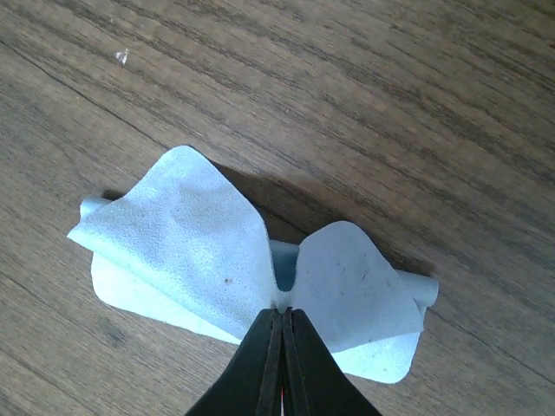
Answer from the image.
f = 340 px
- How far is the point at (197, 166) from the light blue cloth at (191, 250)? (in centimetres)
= 3.3
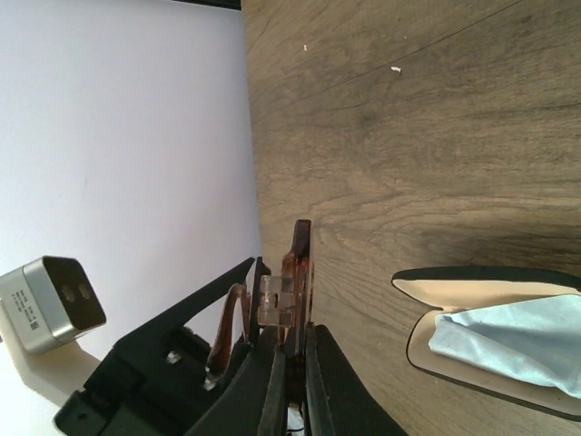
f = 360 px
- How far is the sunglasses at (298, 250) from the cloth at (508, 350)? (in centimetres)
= 24.0
